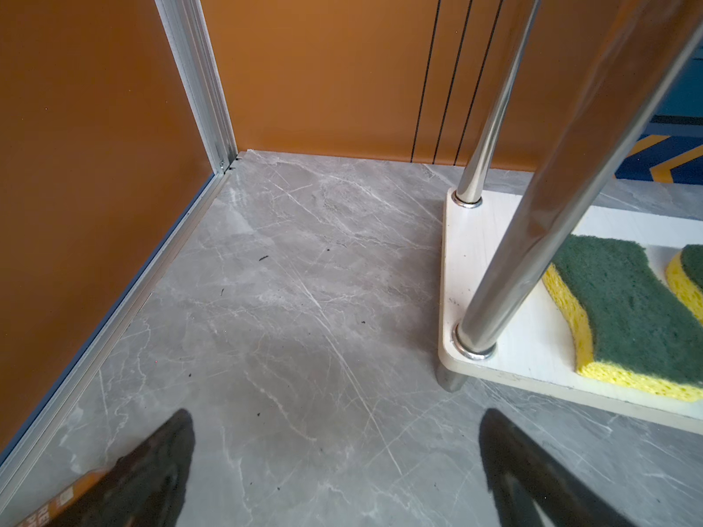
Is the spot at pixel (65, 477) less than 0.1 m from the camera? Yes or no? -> no
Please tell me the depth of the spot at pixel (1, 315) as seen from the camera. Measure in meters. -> ~0.226 m
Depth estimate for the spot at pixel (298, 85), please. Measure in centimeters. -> ~45.6 cm
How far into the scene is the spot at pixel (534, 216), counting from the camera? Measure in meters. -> ~0.133 m
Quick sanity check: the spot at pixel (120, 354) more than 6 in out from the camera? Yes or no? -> yes
